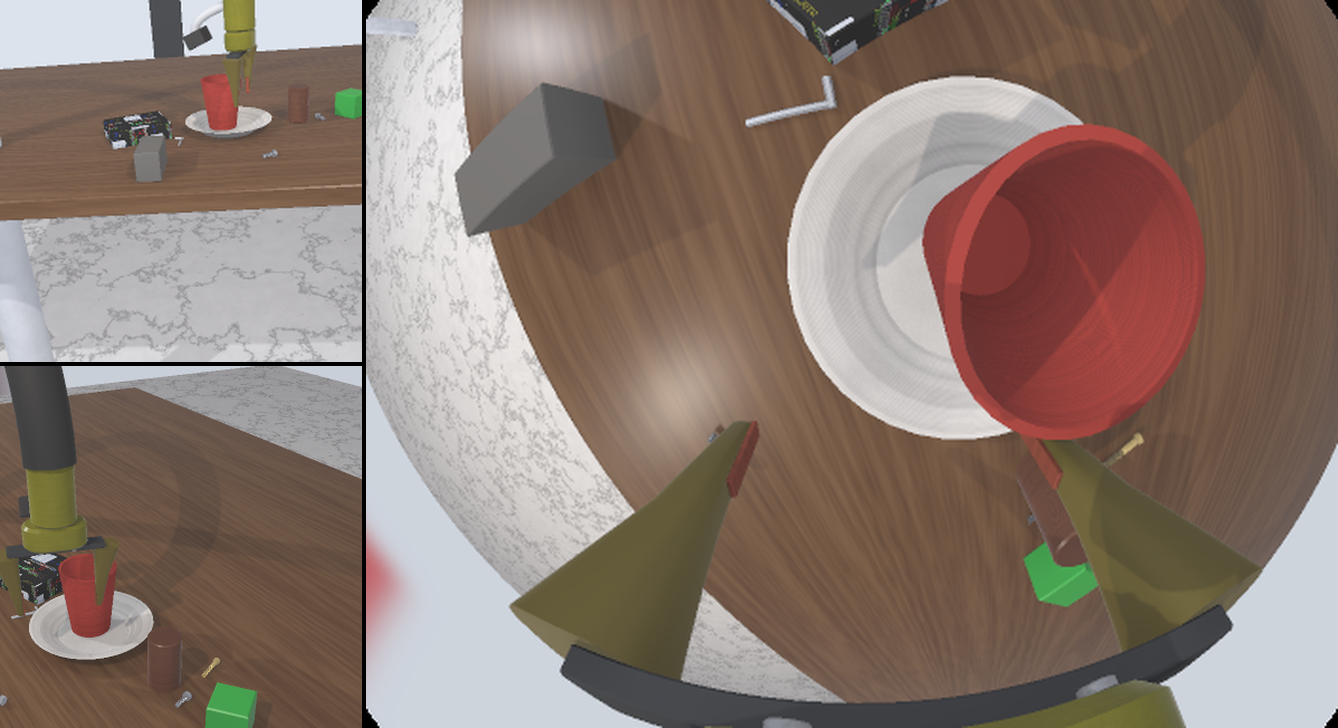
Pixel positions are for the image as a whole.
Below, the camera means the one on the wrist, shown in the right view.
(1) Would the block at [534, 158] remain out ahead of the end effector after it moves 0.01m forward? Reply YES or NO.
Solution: YES
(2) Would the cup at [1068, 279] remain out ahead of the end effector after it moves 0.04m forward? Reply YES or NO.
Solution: NO
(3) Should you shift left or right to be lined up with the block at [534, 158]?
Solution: left
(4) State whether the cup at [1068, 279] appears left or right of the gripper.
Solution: right
